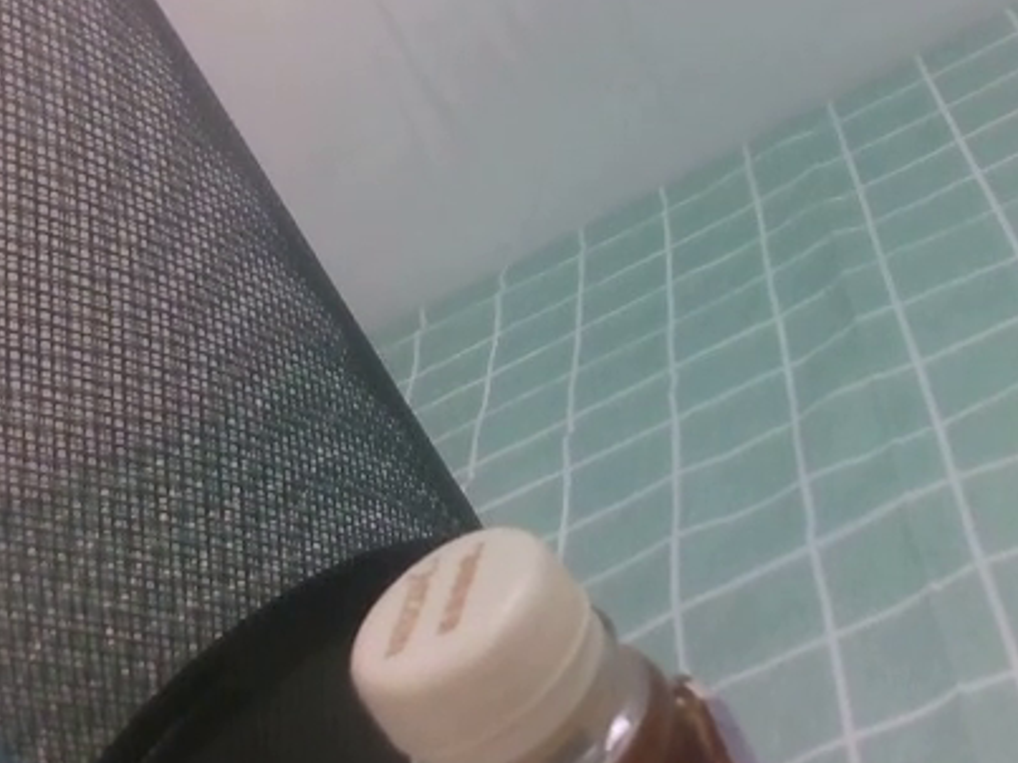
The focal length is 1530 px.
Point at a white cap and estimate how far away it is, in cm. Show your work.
Position in the image: (476, 658)
Opposite edges: (392, 741), (564, 570)
Size in pixels = √((564 - 392)² + (741 - 570)²) = 243 px
Actual size ≈ 3.2 cm
Depth = focal length × actual size / size in pixels = 1530 × 3.2 / 243 = 20.1 cm
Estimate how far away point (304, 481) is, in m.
0.449
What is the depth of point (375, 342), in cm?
80.5
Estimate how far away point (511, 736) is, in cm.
20.5
